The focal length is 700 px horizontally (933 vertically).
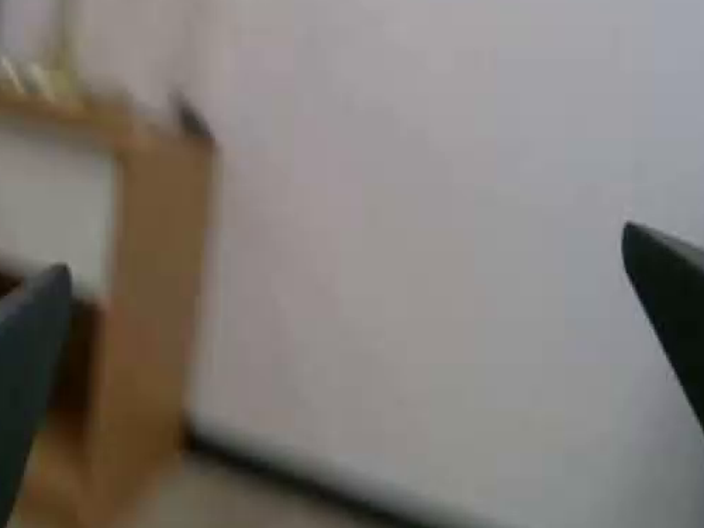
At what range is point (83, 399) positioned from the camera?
45.07 inches

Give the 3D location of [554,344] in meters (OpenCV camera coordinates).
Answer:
(0.309, 0.091, 1.115)

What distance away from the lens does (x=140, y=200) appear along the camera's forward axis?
91.7cm

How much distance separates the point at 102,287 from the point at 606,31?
77.6 centimetres

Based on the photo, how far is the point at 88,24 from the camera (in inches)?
47.56

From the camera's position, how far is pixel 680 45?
1036 mm

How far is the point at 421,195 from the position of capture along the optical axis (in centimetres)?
112.9

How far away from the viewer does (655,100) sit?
1.05 meters

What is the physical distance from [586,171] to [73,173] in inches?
29.26

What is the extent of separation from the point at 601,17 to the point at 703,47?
14.2cm

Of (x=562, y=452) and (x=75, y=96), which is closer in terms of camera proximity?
(x=75, y=96)

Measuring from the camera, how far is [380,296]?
3.803ft

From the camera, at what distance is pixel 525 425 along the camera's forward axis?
1.14 metres

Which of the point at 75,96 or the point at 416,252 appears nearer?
the point at 75,96

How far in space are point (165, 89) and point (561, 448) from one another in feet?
2.59

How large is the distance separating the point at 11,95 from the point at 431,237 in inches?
25.48

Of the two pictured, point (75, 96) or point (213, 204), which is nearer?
point (75, 96)

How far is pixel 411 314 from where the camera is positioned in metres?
1.15

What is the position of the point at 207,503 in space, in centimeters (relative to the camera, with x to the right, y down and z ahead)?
(-23.4, 28.8, 113.2)

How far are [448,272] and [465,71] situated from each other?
0.24 m

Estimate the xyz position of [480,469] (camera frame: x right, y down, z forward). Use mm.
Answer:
(203, 244, 1158)
